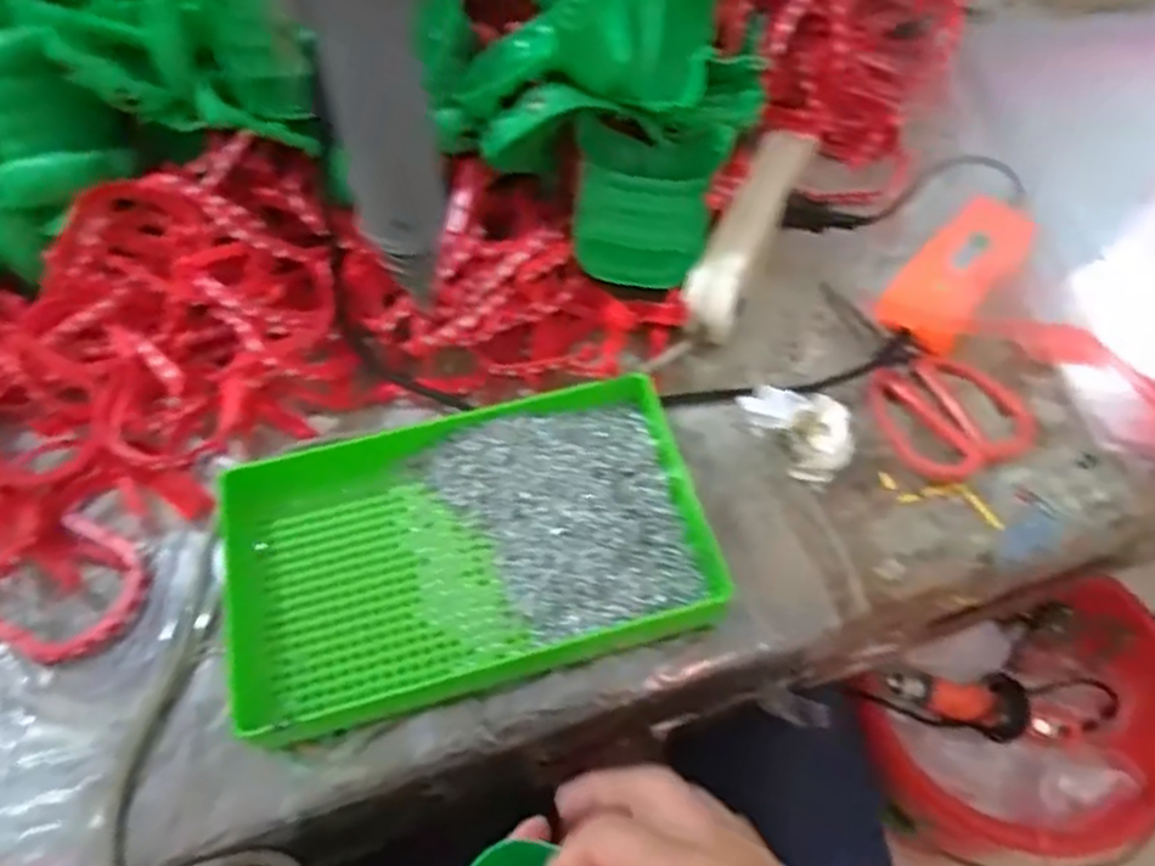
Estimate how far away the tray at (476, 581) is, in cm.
46.3
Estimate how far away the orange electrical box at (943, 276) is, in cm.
56.4
